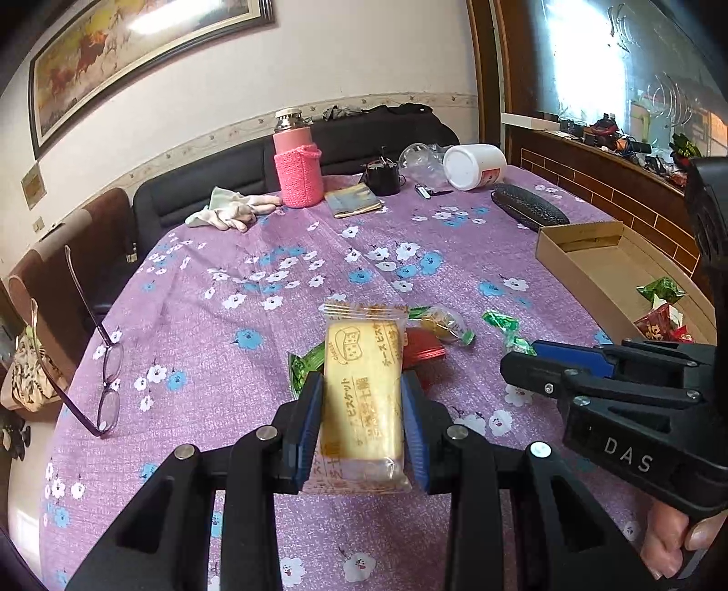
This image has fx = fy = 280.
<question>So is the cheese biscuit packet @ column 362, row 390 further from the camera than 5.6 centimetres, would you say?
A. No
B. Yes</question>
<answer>B.</answer>
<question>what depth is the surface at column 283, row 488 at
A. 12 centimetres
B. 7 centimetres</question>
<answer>B.</answer>
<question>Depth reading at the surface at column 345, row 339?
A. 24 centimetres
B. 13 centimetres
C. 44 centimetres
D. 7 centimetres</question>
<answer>B.</answer>
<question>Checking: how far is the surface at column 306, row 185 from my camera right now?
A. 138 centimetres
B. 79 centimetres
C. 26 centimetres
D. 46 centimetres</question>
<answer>D.</answer>
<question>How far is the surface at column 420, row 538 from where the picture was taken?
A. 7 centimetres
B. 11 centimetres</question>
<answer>B.</answer>
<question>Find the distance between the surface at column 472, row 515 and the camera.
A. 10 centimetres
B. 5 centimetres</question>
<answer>B.</answer>
